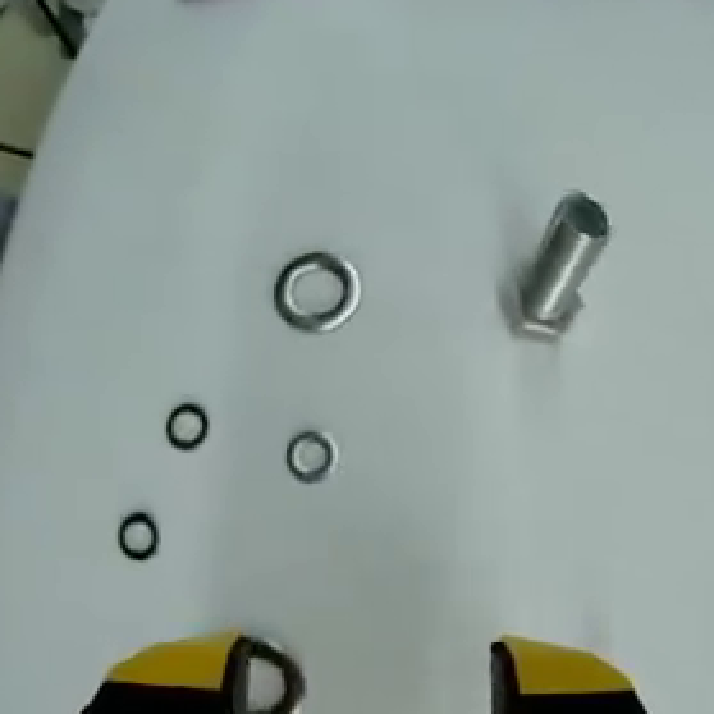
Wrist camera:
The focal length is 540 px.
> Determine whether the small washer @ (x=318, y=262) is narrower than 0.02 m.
No
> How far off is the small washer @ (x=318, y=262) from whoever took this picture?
22.0 cm
